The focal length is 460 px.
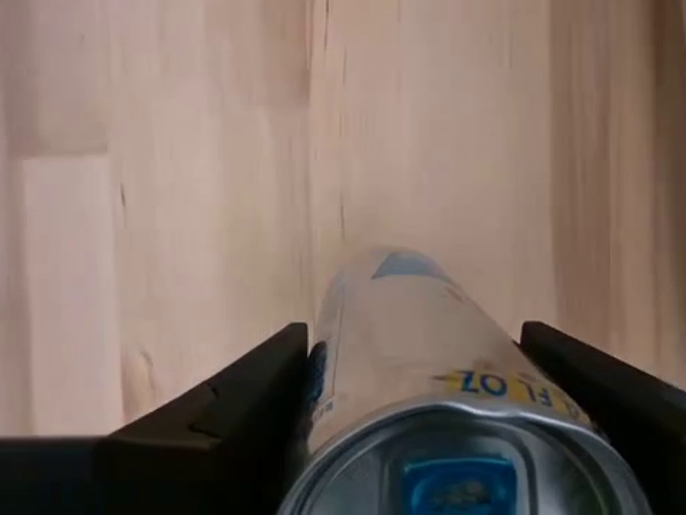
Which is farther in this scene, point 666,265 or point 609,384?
point 666,265

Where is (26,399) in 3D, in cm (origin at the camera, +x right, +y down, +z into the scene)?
(-14.8, 6.7, 22.6)

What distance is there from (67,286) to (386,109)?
16.9cm

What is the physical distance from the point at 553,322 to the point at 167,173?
0.193m

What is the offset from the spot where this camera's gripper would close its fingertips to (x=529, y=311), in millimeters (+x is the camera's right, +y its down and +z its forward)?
(69, 6, 103)

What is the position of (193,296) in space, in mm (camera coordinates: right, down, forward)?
(-69, 18, 220)

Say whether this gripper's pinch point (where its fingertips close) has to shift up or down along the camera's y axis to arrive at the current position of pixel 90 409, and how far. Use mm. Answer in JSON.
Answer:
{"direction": "down", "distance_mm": 53}

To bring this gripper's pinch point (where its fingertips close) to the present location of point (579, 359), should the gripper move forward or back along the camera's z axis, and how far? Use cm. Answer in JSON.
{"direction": "back", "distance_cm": 2.8}

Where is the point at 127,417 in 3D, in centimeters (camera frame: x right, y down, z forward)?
(-10.0, 7.5, 22.4)

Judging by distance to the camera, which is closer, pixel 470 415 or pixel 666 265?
pixel 470 415

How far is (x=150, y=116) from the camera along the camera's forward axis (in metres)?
0.218

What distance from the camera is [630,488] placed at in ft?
0.207

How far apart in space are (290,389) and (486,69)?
181 millimetres

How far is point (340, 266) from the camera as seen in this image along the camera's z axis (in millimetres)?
215

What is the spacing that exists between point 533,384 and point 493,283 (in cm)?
15.2

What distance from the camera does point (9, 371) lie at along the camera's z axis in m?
0.226

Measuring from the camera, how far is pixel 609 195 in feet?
0.677

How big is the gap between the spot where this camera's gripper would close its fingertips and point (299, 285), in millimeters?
116

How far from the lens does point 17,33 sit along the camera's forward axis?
8.65 inches

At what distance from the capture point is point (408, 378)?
6.5 cm

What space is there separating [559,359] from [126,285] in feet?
0.647

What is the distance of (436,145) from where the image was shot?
0.210 meters

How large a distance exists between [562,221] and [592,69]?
72 millimetres

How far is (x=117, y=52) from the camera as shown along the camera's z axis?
21.7cm

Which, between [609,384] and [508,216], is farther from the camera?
[508,216]
